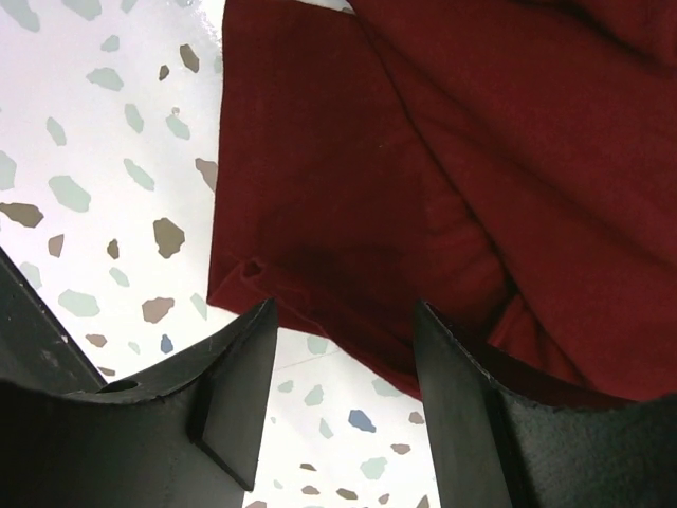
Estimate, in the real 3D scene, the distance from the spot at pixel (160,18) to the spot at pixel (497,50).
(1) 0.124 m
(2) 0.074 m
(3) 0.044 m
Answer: (1)
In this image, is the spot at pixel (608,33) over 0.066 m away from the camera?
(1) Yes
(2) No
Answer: (1)
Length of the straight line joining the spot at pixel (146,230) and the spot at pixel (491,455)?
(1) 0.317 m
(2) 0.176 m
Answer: (2)
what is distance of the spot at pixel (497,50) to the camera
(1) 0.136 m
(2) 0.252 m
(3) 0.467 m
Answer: (1)
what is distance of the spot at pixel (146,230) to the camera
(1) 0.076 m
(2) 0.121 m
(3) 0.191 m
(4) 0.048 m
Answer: (3)
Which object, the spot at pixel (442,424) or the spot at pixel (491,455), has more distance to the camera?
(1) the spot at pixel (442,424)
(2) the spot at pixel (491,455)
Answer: (1)
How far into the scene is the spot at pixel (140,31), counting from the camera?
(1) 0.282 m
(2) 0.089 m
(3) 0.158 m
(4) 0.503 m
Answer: (3)
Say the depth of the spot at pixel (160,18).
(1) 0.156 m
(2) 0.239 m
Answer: (1)
